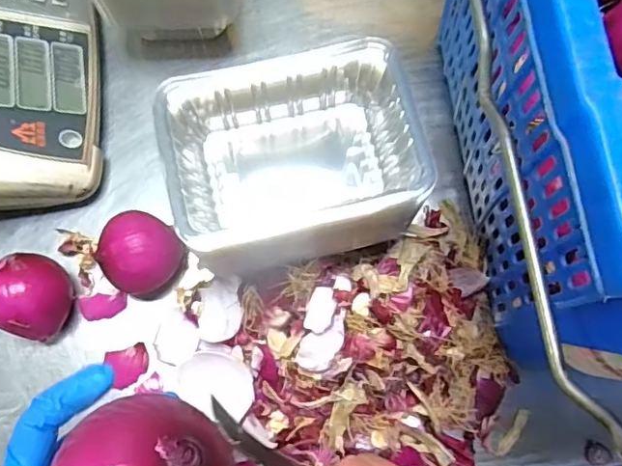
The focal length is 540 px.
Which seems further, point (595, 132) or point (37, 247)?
point (37, 247)

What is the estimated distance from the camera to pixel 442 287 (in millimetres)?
467

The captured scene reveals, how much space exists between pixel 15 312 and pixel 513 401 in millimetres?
422

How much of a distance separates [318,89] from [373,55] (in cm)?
5.0

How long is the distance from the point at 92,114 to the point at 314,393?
1.076 feet

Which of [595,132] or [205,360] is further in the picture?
[205,360]

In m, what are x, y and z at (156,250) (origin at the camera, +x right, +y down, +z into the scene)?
(-0.130, 0.015, 0.455)

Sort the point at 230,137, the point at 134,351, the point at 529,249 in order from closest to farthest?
the point at 529,249, the point at 230,137, the point at 134,351

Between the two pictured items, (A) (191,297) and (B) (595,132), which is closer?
(B) (595,132)

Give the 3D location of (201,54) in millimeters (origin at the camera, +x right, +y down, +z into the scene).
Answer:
(-116, -189, 574)

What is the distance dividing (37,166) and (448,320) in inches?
15.00

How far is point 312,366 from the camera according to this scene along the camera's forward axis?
442 mm

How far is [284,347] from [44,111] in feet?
0.996

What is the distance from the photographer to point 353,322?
450 millimetres

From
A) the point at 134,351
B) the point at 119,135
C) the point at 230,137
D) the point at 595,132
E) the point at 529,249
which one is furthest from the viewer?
the point at 119,135

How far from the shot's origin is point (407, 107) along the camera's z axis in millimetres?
385

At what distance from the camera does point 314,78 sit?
407mm

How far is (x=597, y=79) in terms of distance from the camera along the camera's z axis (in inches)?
9.27

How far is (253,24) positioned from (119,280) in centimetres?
30.1

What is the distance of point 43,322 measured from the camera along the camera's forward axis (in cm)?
44.0

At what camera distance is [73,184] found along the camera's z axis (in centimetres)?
48.6

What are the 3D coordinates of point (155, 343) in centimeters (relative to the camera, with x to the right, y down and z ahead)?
(-13.8, 9.8, 47.6)

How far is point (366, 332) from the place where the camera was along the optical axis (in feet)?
1.485
